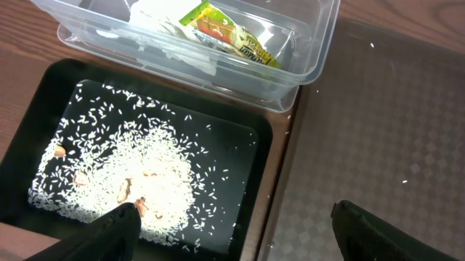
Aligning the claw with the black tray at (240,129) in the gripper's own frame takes 0.3 inches right and 2.5 inches down.
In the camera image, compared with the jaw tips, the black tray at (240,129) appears higher.
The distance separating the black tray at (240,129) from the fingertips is 8.5 inches.
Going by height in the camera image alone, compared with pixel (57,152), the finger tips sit lower.
